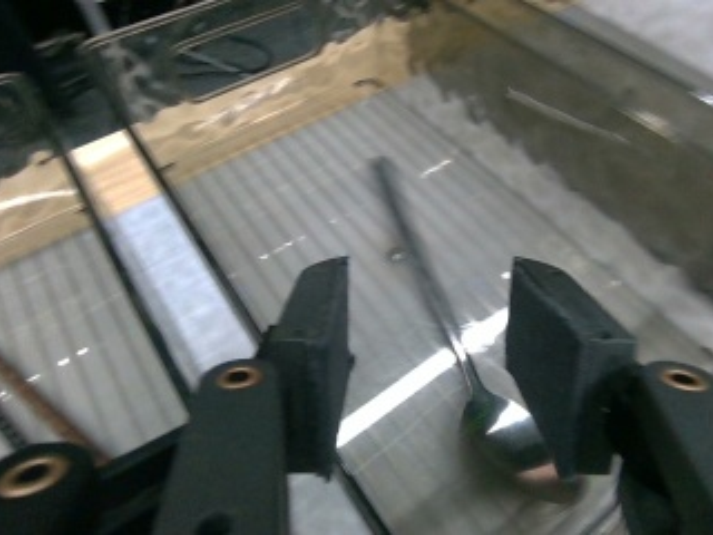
- What is the depth value of point (535, 489), in inches? Just the number.
= 6.4
- Which has the larger distance to the camera, point (609, 90) or point (687, 70)?
= point (687, 70)
- Determine the distance from point (589, 404) to point (25, 50). (Unit: inches) Just the number.
= 55.5
